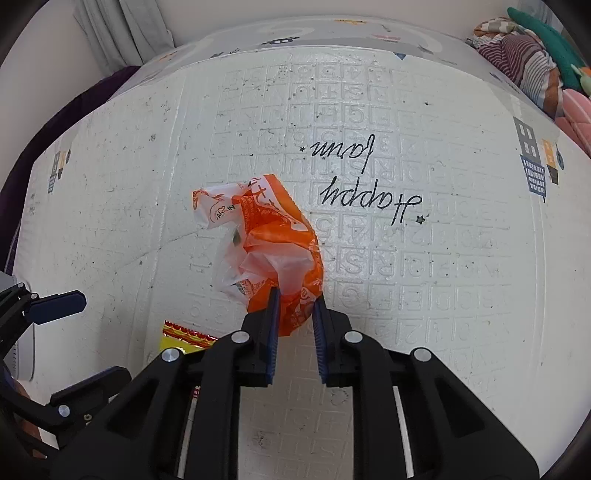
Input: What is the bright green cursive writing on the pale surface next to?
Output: The cursive writing is black, not green, and it is next to the orange and white plastic.
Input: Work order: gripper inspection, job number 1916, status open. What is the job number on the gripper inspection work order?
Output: The job number is 1916.
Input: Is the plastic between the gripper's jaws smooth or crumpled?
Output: It is crumpled
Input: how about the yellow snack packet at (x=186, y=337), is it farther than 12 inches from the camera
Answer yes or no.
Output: no
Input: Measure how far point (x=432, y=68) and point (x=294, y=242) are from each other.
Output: 9.3 inches
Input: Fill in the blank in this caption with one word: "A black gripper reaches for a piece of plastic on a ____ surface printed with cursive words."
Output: White
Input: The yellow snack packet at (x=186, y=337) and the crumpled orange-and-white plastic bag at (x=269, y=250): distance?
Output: 4.1 inches
